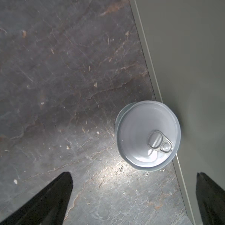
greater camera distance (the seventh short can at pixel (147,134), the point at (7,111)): The point at (7,111)
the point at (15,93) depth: 19.4 cm
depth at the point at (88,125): 19.7 cm
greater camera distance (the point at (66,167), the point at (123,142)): The point at (66,167)
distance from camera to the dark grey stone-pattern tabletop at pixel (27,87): 19.3 cm
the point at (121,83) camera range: 19.4 cm
